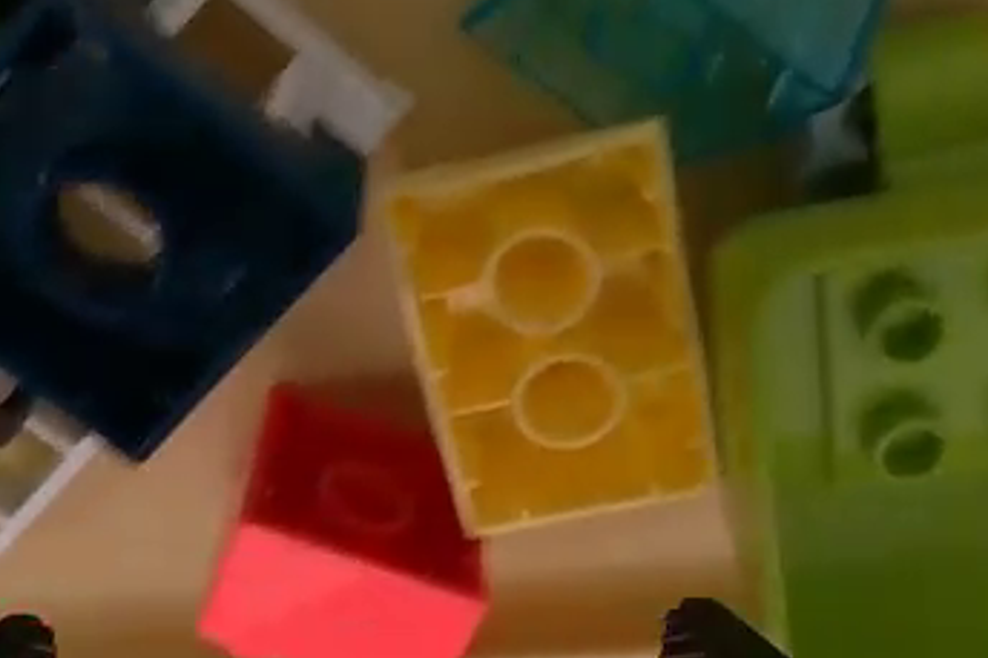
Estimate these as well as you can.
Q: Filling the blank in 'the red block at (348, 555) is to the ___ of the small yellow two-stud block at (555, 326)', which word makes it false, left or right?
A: Right
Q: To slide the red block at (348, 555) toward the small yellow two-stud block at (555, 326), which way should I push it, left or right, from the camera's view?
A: Right
